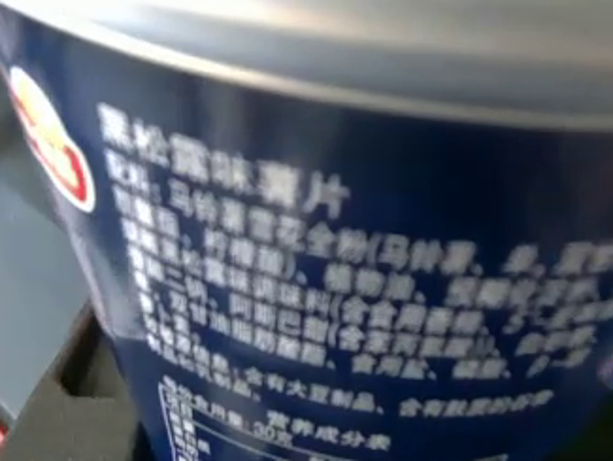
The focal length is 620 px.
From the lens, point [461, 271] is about 4.2 centimetres away.
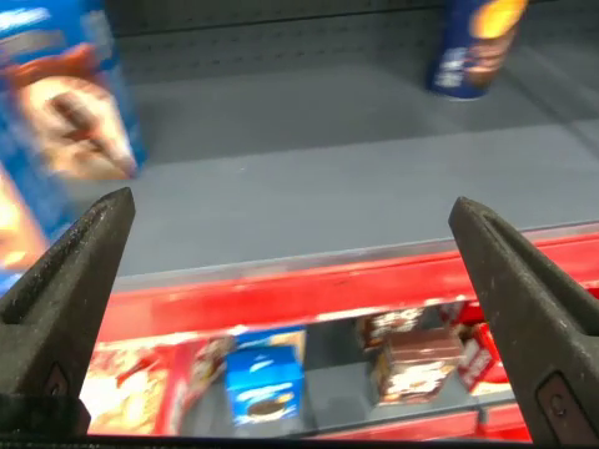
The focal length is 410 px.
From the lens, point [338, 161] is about 35.8 centimetres away.
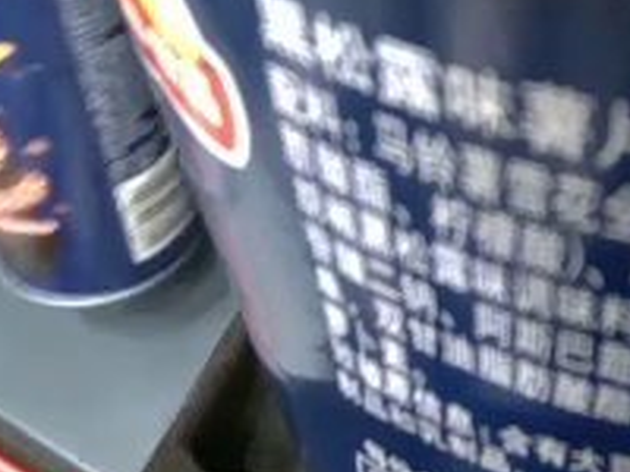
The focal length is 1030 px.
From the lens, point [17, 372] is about 35.2 centimetres away.
